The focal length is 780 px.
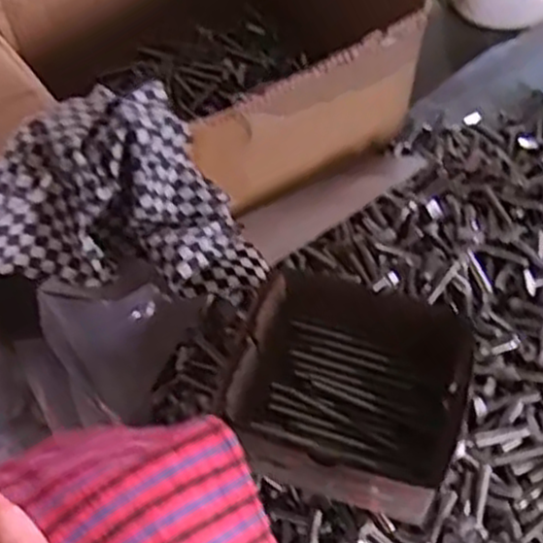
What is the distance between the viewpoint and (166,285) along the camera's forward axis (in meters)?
0.574

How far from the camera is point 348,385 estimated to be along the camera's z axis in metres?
0.584

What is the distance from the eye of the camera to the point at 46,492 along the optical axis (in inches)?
11.12

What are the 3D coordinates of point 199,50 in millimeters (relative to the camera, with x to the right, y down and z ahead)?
(-79, -243, 852)

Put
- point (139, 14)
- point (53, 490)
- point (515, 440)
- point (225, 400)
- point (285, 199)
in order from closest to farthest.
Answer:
point (53, 490), point (225, 400), point (515, 440), point (285, 199), point (139, 14)

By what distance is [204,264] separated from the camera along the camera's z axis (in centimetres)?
57.6

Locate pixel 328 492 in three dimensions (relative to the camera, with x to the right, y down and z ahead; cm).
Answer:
(4.1, 15.9, 56.2)

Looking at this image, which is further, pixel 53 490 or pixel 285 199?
pixel 285 199

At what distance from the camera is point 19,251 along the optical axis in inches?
23.28

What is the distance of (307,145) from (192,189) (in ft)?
0.509

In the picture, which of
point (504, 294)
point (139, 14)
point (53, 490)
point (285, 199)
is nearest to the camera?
point (53, 490)

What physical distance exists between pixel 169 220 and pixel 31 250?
0.107 meters

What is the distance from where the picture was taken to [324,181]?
31.33 inches

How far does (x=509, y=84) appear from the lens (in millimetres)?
915

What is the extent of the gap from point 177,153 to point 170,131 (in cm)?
2.3

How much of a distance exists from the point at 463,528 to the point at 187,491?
334mm

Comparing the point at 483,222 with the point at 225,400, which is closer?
the point at 225,400

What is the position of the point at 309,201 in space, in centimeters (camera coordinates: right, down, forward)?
(3.7, -6.9, 76.4)

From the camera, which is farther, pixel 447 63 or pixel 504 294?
pixel 447 63

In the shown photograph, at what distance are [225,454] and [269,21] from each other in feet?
2.178

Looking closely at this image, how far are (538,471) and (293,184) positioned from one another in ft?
1.143

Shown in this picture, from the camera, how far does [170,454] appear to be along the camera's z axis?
0.987ft

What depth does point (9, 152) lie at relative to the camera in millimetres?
568
